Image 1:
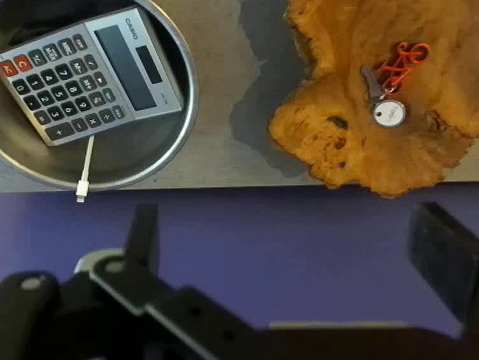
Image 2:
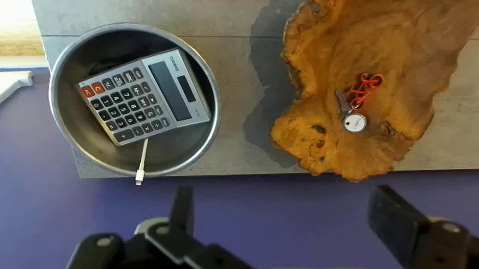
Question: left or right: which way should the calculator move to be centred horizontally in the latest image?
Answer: Right

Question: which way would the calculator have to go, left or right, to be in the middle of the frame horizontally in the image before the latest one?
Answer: Right

